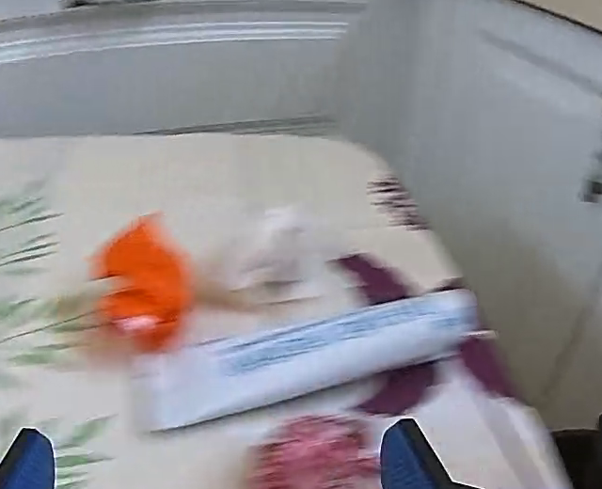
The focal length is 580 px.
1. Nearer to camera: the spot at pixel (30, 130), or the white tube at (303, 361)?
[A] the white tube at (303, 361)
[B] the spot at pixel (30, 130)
A
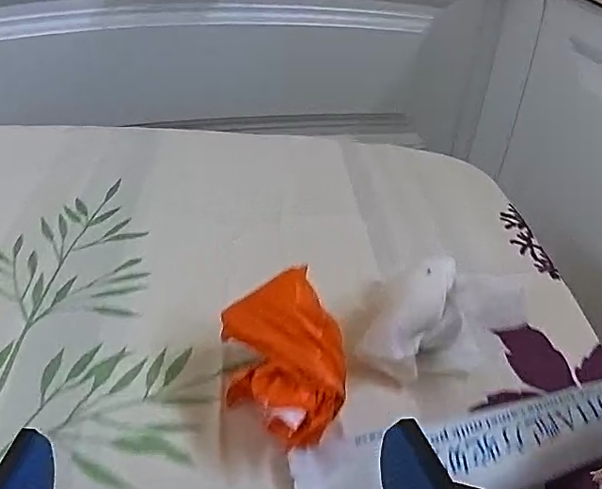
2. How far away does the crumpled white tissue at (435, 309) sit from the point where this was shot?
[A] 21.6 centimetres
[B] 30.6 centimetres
A
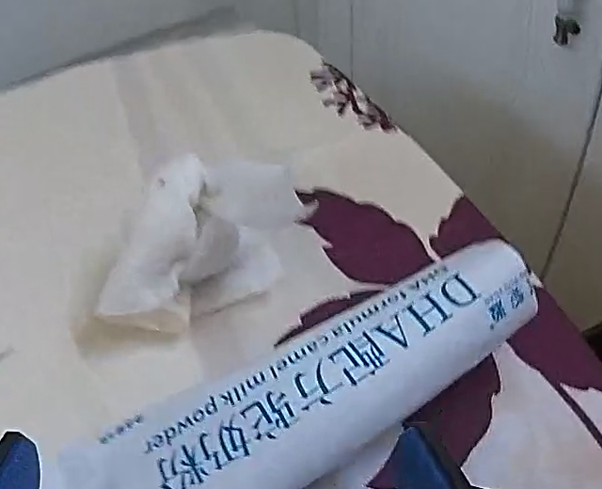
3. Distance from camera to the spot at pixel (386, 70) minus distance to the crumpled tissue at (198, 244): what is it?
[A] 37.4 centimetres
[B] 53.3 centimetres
B
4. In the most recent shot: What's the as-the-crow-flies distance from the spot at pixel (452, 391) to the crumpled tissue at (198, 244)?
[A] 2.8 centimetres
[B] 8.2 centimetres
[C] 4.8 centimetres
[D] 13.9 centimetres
B
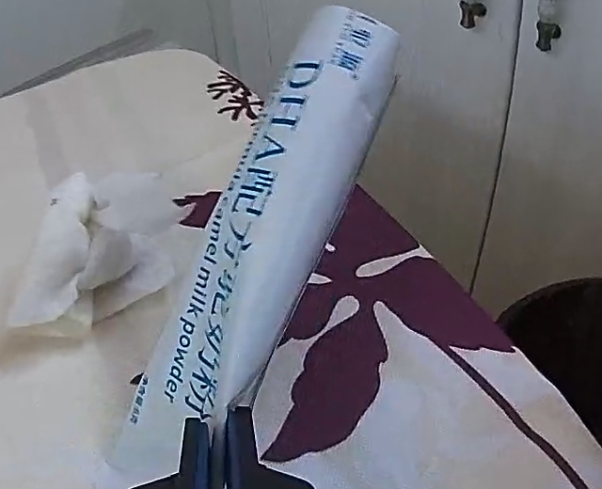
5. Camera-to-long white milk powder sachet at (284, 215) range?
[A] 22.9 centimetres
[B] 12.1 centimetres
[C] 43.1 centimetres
B
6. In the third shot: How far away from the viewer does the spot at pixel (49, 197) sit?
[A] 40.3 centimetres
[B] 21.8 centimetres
B
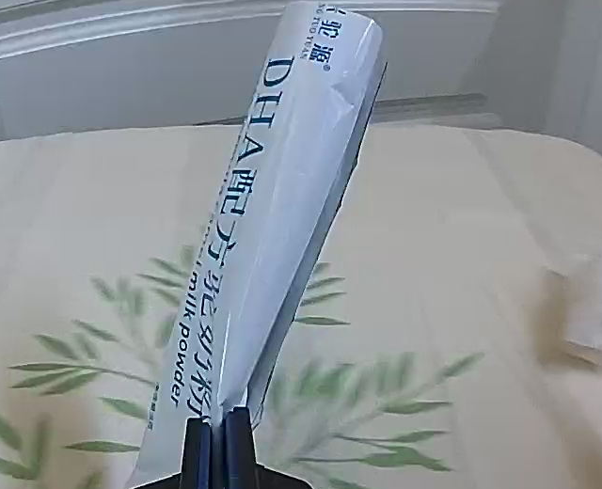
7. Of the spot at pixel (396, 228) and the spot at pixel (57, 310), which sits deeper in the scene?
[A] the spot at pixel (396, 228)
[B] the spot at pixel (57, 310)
A
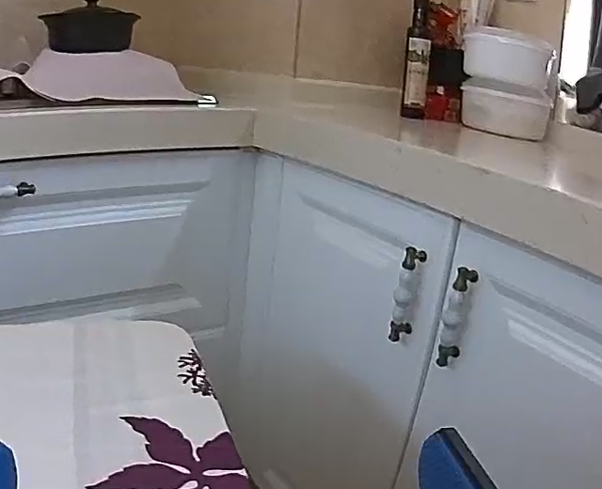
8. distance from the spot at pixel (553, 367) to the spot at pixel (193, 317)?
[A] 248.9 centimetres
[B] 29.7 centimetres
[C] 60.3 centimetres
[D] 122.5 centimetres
C
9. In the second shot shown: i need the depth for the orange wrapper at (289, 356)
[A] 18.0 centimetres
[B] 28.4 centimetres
A
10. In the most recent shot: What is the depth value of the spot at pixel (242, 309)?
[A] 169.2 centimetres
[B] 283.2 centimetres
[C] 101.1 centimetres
C
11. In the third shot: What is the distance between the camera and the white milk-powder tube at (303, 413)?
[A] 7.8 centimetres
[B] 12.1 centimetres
B
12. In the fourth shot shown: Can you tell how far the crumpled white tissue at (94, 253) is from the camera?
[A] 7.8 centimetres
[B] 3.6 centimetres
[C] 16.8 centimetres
C
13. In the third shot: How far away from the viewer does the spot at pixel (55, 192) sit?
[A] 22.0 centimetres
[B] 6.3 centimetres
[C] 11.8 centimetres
A
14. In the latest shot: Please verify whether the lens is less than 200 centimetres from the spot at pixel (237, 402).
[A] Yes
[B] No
A
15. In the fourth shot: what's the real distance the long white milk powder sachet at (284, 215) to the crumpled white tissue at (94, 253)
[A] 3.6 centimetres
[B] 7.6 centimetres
B
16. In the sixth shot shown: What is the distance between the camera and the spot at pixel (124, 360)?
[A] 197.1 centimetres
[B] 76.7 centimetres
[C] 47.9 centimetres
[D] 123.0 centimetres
C
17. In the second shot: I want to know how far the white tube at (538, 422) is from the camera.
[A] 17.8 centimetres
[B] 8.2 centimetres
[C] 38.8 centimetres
A
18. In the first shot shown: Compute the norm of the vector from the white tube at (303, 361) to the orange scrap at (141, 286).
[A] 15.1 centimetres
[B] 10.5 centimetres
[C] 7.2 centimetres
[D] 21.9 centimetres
C
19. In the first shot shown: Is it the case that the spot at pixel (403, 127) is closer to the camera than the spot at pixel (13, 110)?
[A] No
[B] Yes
A
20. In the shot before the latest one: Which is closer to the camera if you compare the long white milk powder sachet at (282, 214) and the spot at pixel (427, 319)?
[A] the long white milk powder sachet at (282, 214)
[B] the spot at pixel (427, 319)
A
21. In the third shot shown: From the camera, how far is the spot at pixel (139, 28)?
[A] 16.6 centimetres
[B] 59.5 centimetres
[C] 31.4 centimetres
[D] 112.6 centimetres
B
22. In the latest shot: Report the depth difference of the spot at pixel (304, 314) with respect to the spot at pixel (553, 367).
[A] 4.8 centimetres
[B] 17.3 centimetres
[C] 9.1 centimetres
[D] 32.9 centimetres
D
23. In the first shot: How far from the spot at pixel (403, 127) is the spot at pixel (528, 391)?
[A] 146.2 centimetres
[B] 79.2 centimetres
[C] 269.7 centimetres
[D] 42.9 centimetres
D
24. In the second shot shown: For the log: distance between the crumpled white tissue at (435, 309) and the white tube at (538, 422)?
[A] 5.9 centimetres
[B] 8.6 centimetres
A
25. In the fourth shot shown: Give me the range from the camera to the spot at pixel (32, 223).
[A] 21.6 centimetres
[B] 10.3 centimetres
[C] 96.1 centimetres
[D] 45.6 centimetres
A
